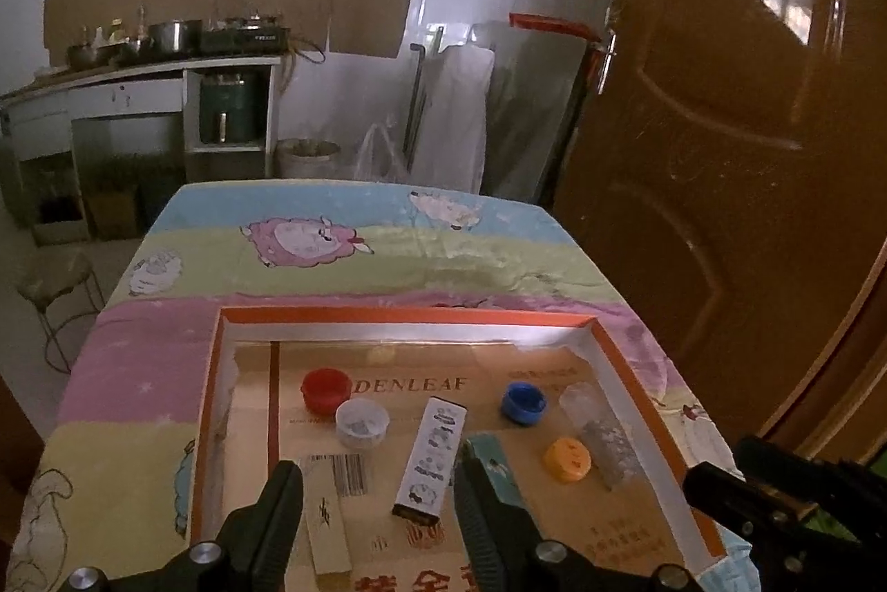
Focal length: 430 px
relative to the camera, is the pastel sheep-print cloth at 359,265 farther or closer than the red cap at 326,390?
farther
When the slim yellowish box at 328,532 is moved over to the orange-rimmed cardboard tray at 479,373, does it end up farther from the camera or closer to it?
farther
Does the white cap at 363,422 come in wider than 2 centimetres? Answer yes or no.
Yes.
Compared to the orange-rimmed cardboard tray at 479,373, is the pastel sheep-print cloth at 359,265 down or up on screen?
up
